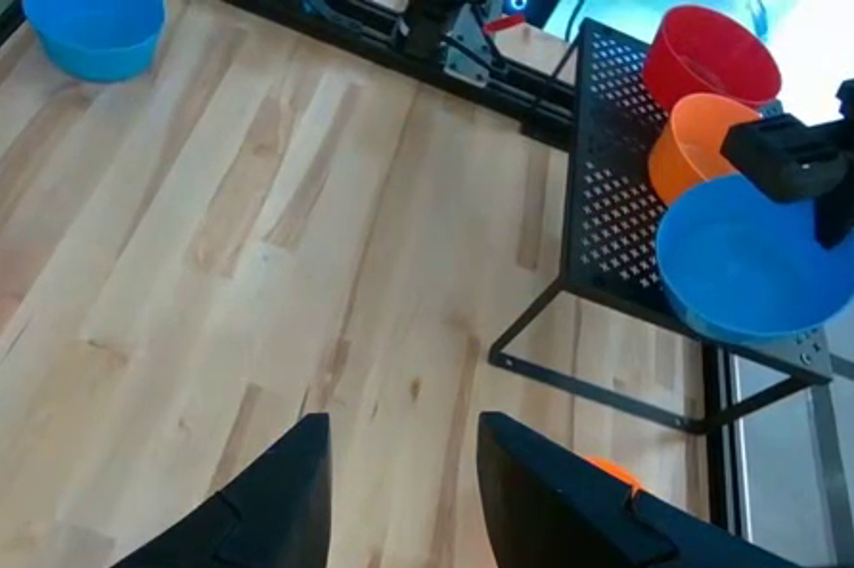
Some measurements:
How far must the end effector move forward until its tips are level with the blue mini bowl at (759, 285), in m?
about 0.321 meters
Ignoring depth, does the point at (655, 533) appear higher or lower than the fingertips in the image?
lower
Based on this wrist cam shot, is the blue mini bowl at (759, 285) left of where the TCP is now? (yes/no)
no
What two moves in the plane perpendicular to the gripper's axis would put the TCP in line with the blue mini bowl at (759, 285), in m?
0.267 meters right and 0.060 meters down
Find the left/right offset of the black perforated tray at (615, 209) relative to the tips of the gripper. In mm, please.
184 millimeters right
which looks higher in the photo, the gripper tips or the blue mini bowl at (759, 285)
the blue mini bowl at (759, 285)
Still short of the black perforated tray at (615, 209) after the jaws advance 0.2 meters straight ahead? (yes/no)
yes
